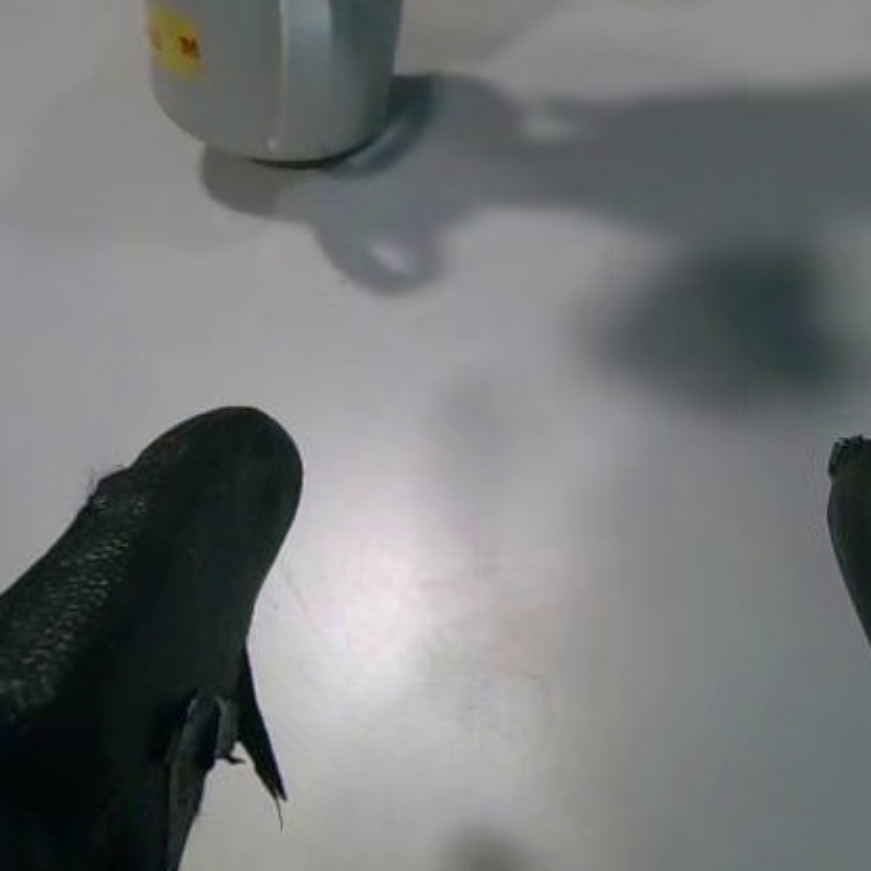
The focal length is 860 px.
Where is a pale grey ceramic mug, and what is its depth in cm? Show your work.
Location: (273, 9)
Edges: (149, 20), (398, 20)
Apparent span = 398 − 149 = 249 px
Real span ≈ 6.6 cm
Depth = focal length × real span ÷ apparent span = 860 × 6.6 ÷ 249 = 22.8 cm
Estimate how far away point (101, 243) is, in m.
0.26
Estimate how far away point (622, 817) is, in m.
0.16
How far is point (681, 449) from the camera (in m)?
0.21
